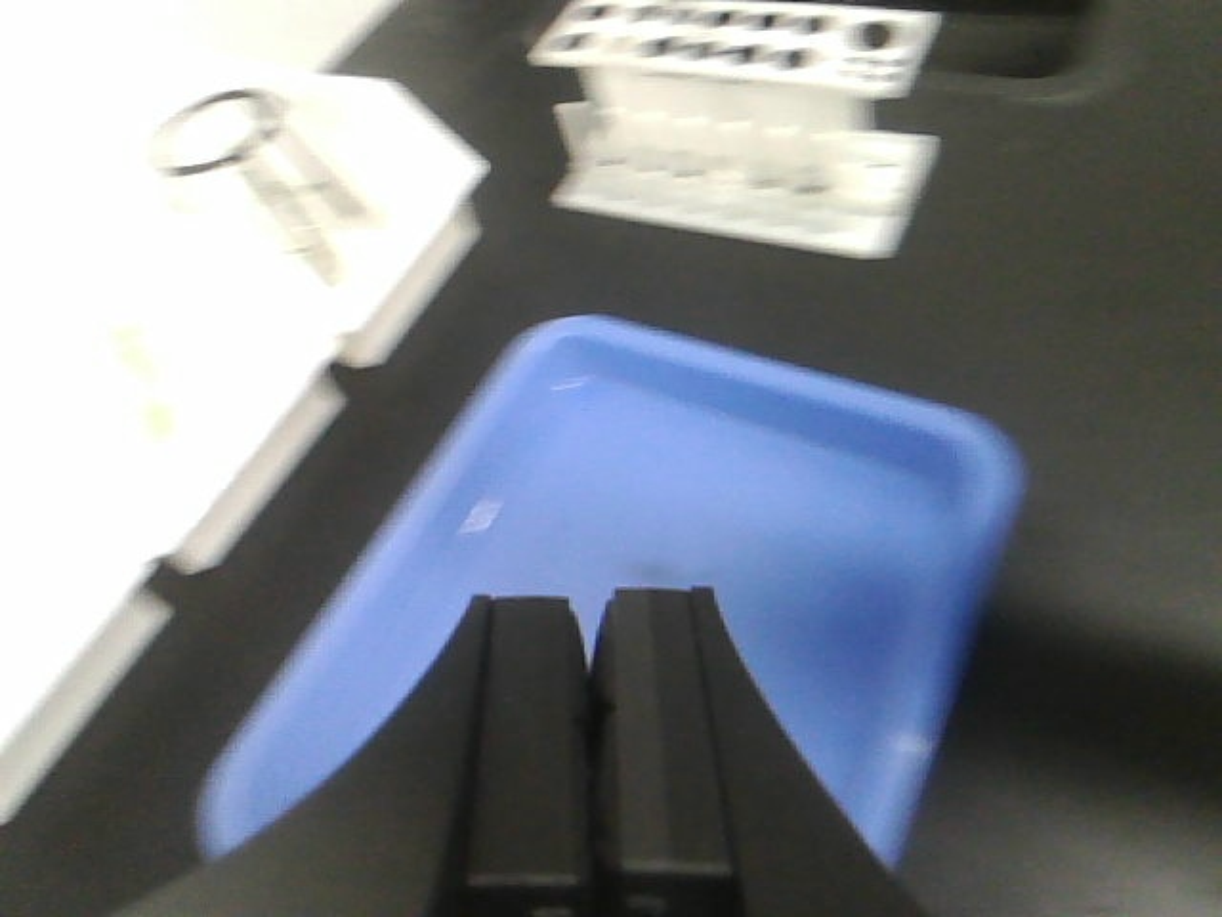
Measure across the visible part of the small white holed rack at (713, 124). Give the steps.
Physical span: about 23.3 cm
Edge pixels: (557, 117), (919, 134)
Apparent span = sqrt((919 - 557)^2 + (134 - 117)^2) = 362 px
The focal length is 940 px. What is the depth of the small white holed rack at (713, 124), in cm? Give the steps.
Distance from the camera = focal length * physical span / apparent span = 940 * 23.3 / 362 = 60.5 cm
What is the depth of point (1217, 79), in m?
0.572
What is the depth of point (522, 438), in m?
0.529
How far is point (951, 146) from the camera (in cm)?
59.0
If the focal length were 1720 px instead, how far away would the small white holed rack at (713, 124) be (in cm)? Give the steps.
Distance from the camera = focal length * physical span / apparent span = 1720 * 23.3 / 362 = 110.7 cm
